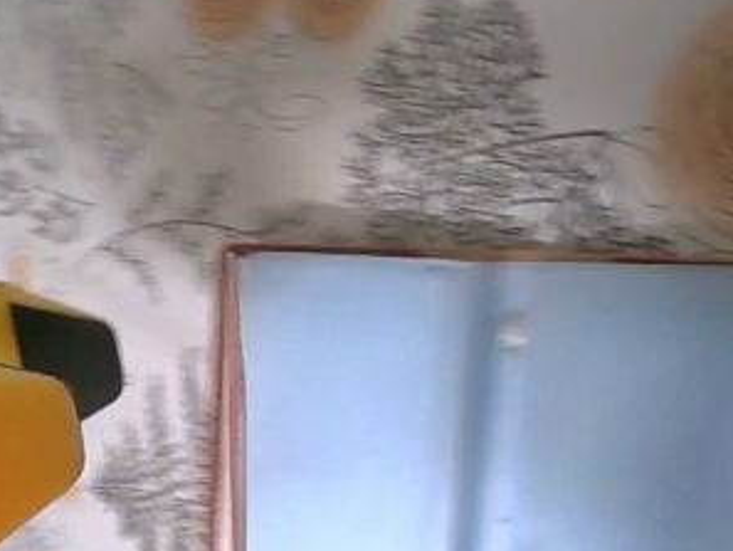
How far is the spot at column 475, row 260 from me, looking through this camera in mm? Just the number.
199
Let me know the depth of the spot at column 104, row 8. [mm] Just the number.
295
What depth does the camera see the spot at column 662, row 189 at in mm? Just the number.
173
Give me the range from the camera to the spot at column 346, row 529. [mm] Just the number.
202
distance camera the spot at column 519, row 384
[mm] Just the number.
180
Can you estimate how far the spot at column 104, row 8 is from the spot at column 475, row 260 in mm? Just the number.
160
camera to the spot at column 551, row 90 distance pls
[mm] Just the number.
189
